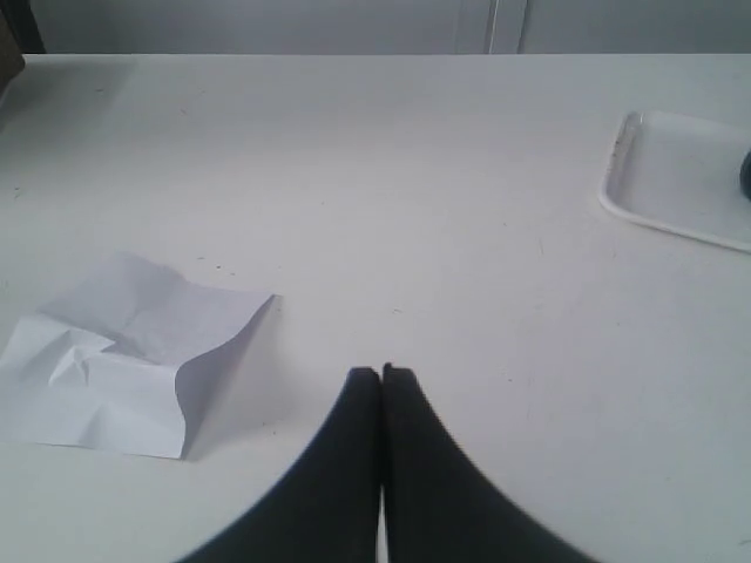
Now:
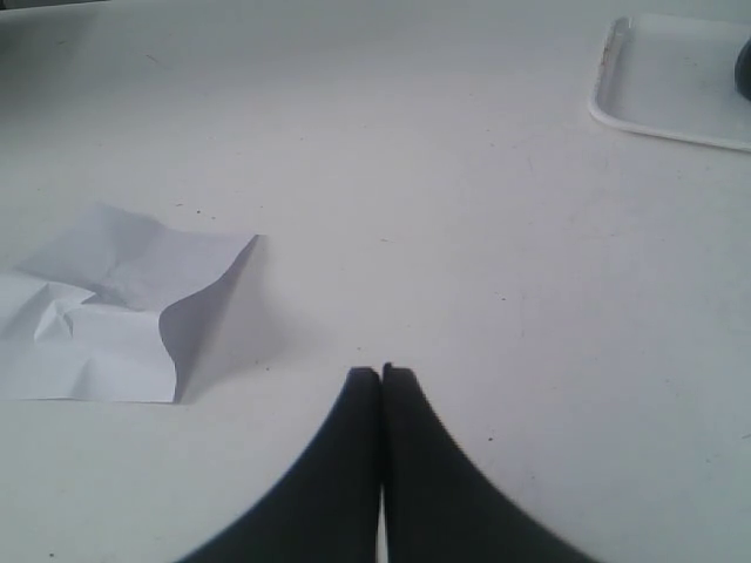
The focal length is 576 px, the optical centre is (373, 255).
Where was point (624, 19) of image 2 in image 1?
[636, 114]
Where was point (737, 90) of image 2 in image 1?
[742, 193]
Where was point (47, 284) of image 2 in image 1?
[69, 329]
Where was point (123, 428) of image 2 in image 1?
[128, 482]
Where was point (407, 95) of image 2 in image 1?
[426, 169]
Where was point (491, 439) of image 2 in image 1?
hidden
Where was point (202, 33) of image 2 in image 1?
[234, 93]
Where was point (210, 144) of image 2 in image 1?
[234, 202]
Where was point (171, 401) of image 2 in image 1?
[178, 457]
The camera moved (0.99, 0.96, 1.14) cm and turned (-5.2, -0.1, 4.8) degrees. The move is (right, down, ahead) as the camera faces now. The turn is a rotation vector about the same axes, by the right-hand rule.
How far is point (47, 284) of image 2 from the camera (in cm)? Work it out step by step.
Same point in image 1: (69, 329)
Lens distortion: small
With the camera's turn undone = (69, 329) rotated by (5.2, 0.1, -4.8) degrees = (78, 301)
Parallax in x = 78 - 47 = 31 px
Pixels from centre = 78 - 373 = -295 px
Depth = (focal length * move right - pixels from centre * move ahead) / parallax = (576 * 0.99 - (-295) * 1.14) / 31 = (570.24 - (-336.3)) / 31 = 906.54 / 31 = 29.2 cm
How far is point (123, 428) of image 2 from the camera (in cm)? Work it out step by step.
Same point in image 1: (128, 482)
Lens distortion: small
With the camera's turn undone = (128, 482) rotated by (5.2, 0.1, -4.8) degrees = (154, 442)
Parallax in x = 154 - 123 = 31 px
Pixels from centre = 154 - 373 = -219 px
Depth = (focal length * move right - pixels from centre * move ahead) / parallax = (576 * 0.99 - (-219) * 1.14) / 31 = (570.24 - (-249.66)) / 31 = 819.9 / 31 = 26.4 cm
